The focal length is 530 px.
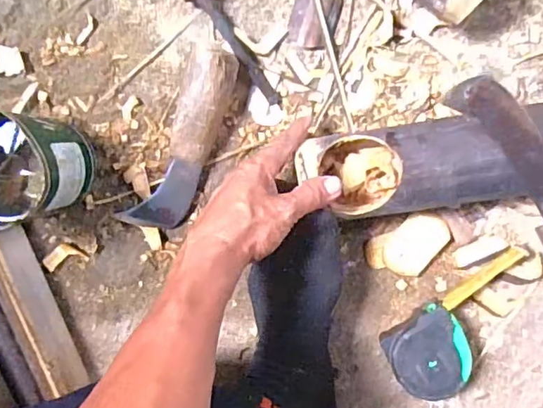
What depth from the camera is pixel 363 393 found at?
0.559 metres

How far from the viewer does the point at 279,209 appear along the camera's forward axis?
426 mm

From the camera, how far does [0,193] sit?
0.491m

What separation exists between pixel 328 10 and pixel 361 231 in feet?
0.721

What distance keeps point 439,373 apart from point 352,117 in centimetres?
26.2

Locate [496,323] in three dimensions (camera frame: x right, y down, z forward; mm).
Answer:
(228, 122, 550)

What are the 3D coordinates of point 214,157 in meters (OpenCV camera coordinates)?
(-0.058, -0.048, 0.542)

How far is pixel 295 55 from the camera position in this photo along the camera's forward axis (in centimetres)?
53.1

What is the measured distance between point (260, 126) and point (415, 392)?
300mm

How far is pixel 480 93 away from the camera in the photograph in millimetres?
363

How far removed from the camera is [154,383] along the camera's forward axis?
310 mm

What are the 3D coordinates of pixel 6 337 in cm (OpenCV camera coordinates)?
(-27.0, 13.6, 54.1)

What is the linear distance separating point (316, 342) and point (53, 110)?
0.347 meters

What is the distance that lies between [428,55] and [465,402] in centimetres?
35.3

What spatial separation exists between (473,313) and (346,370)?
142 mm

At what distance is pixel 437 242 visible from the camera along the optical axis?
1.770ft

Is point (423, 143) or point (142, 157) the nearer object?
point (423, 143)

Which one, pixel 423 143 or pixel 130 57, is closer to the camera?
pixel 423 143

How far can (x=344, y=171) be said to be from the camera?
20.27 inches

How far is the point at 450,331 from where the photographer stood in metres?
0.516
